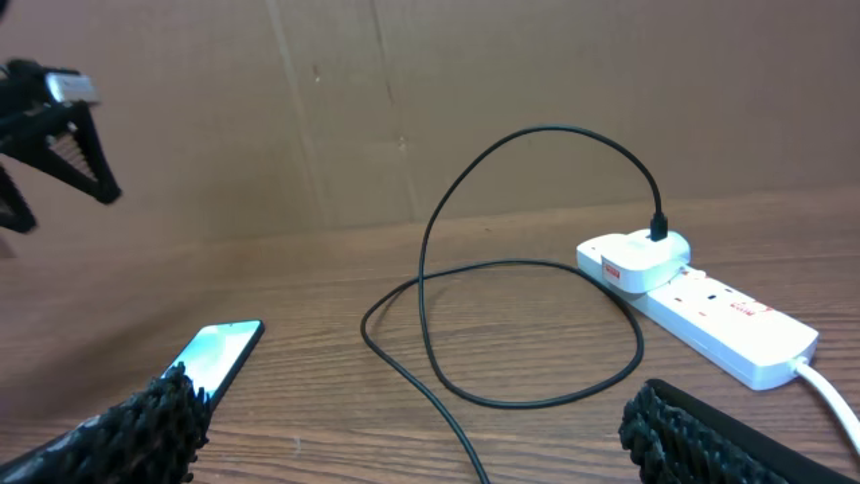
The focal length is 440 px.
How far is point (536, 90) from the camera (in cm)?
54.7
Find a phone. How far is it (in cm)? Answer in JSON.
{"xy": [217, 351], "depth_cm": 43.1}
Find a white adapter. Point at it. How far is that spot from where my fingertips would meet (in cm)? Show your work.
Where the fingertips would meet: at (425, 400), depth ~ 9.5 cm
White adapter: at (754, 340), depth ~ 29.6 cm
Ahead = object depth - fingertip depth = 29.6 - 9.5 = 20.1 cm
Right of the fingertips ~ 22.5 cm
Down from the fingertips ~ 3.4 cm
Total distance = sqrt(ahead**2 + right**2 + down**2) = sqrt(20.1**2 + 22.5**2 + 3.4**2) = 30.4 cm
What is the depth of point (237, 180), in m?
0.688
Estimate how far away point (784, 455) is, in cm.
6.3
